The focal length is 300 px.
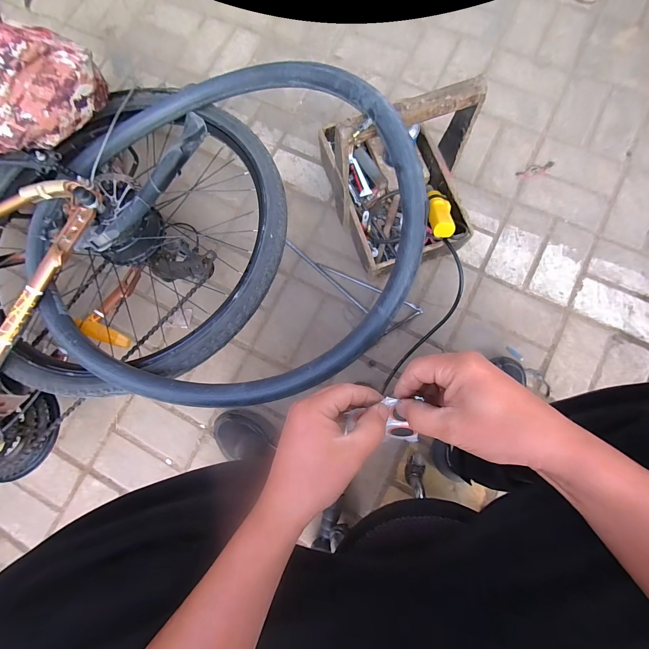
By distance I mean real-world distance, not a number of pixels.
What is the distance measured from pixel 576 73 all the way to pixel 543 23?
16.3 centimetres

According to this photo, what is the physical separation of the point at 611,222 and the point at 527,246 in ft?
0.626

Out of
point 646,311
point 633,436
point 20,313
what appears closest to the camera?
point 633,436

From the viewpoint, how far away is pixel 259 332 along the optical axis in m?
0.710

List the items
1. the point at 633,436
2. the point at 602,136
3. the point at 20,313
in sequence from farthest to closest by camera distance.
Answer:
the point at 602,136
the point at 20,313
the point at 633,436

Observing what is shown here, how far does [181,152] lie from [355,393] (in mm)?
523

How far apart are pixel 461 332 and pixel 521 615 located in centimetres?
49.3

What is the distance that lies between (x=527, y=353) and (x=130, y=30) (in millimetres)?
1371

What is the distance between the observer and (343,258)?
714 millimetres

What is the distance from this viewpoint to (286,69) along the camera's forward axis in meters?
0.505

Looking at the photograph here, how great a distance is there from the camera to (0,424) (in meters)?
0.526

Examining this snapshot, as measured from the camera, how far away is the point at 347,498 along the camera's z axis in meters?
0.620

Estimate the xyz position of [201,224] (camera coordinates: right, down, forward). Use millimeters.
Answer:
(-311, -253, 766)

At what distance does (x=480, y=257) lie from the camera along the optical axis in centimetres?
69.8

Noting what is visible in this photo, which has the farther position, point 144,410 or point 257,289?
point 144,410

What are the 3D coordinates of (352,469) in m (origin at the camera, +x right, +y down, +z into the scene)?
(0.021, 0.109, 0.228)

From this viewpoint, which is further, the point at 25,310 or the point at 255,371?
the point at 255,371

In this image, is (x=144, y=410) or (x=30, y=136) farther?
(x=144, y=410)

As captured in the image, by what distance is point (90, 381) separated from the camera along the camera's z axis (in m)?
0.495

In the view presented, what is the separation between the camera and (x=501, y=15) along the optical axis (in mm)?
787

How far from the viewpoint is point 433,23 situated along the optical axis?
808 millimetres

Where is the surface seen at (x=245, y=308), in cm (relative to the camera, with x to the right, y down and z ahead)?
(-13.1, -2.7, 50.6)

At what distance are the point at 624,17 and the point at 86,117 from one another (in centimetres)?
126.3
